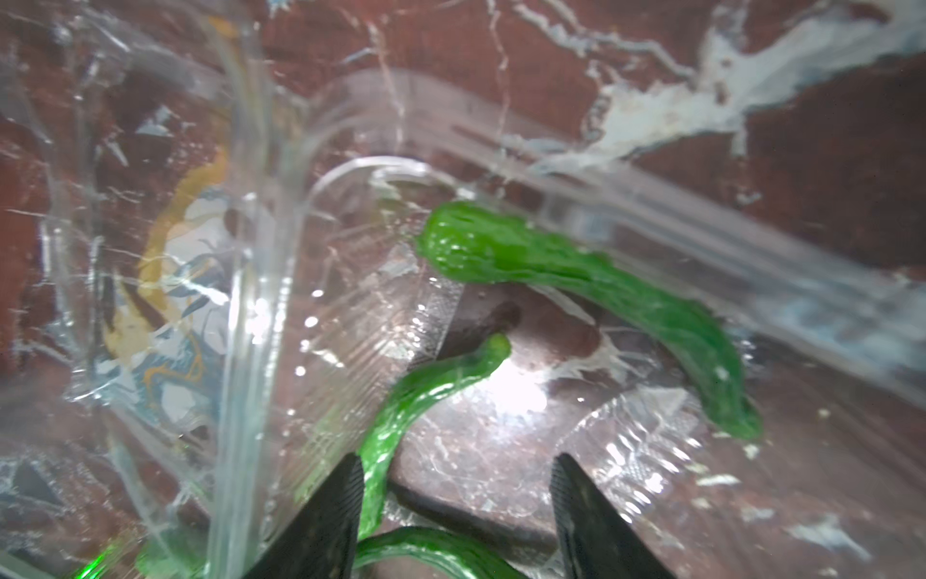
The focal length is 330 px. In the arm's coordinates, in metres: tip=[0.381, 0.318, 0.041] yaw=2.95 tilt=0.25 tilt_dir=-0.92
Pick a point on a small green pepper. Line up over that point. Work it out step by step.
Small green pepper: at (480, 246)
Going straight down, the gripper lands at: (470, 409)
Gap right in the image ≈ 0.004 m
Gap up in the image ≈ 0.059 m
Image right, in the arm's axes = (cos(yaw), sin(yaw)) = (cos(2.95), sin(2.95)) = (-0.982, 0.190)
Image up, in the arm's axes = (-sin(yaw), cos(yaw)) = (-0.190, -0.982)
Move = gap right × image right + gap up × image up = 0.004 × (-0.982, 0.190) + 0.059 × (-0.190, -0.982) = (-0.015, -0.057) m
New position = tip + move = (0.381, 0.318) + (-0.015, -0.057) = (0.366, 0.261) m
Distance to move = √((-0.015)² + (-0.057)²) = 0.059 m
Lined up already (within 0.02 m)? 0.059 ≥ 0.02, so no
